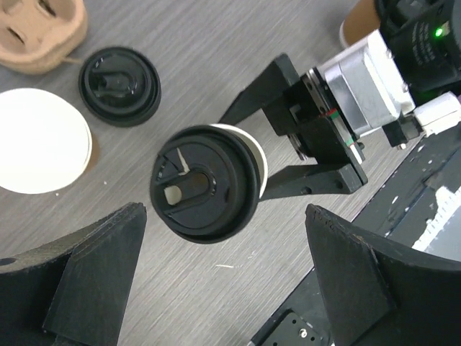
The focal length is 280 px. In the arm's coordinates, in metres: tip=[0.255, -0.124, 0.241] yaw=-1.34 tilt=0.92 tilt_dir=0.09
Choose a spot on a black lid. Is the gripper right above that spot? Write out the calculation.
Black lid: at (119, 82)
Spot straight below the gripper: (212, 202)
Error right in the image ≈ -0.086 m
Error up in the image ≈ 0.126 m
Image right, in the arm's axes = (cos(yaw), sin(yaw)) = (cos(-1.34), sin(-1.34)) = (0.229, -0.973)
Image up, in the arm's axes = (-sin(yaw), cos(yaw)) = (0.973, 0.229)
Move = error right · image right + error up · image up = -0.086 · (0.229, -0.973) + 0.126 · (0.973, 0.229) = (0.103, 0.113) m
Target = tip + move = (0.255, -0.124) + (0.103, 0.113) = (0.358, -0.011) m
Length of the move = √(0.103² + 0.113²) = 0.153 m
Lined up (within 0.02 m)? 0.153 ≥ 0.02, so no
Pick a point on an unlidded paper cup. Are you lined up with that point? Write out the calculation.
Unlidded paper cup: at (45, 135)
Spot straight below the gripper: (212, 202)
Error right in the image ≈ -0.134 m
Error up in the image ≈ 0.055 m
Image right, in the arm's axes = (cos(yaw), sin(yaw)) = (cos(-1.34), sin(-1.34)) = (0.229, -0.973)
Image up, in the arm's axes = (-sin(yaw), cos(yaw)) = (0.973, 0.229)
Move = error right · image right + error up · image up = -0.134 · (0.229, -0.973) + 0.055 · (0.973, 0.229) = (0.023, 0.143) m
Target = tip + move = (0.255, -0.124) + (0.023, 0.143) = (0.278, 0.019) m
Length of the move = √(0.023² + 0.143²) = 0.145 m
Lined up (within 0.02 m)? 0.145 ≥ 0.02, so no
